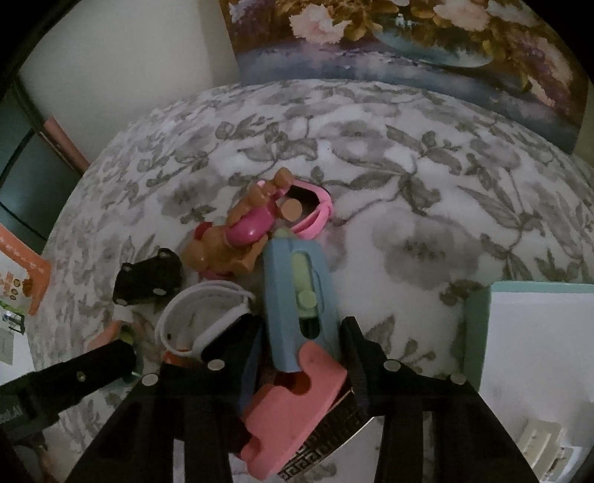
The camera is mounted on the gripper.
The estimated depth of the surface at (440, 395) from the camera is 6.0 centimetres.
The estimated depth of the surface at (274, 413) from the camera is 8.1 centimetres.
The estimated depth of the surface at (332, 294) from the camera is 12.2 centimetres.
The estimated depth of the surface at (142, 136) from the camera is 33.5 centimetres.
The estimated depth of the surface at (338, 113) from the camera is 21.0 centimetres.
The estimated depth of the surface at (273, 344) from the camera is 10.4 centimetres.
